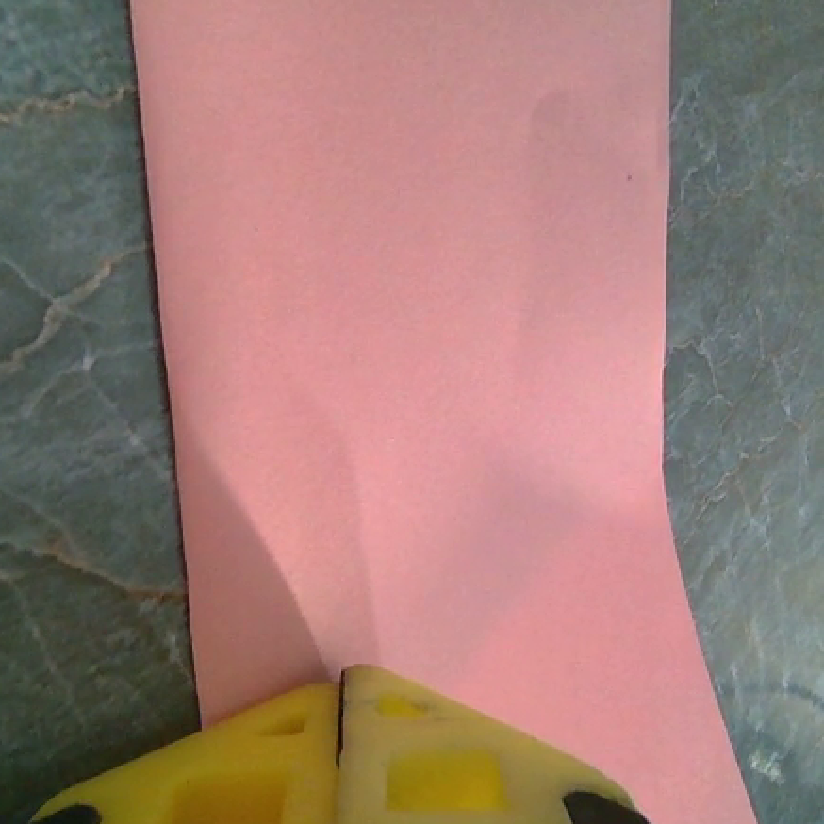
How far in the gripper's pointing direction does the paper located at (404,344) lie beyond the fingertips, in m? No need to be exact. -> 0.02 m forward.
